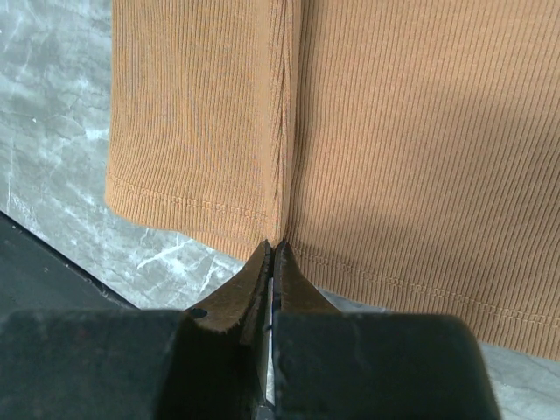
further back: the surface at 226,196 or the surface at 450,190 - The surface at 226,196.
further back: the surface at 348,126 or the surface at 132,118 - The surface at 132,118.
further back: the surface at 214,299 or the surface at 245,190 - The surface at 245,190.
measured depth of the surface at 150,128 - 0.16 meters.
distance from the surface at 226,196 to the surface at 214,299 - 0.08 meters.
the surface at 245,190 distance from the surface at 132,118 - 0.06 meters.
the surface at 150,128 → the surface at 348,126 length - 0.09 meters.
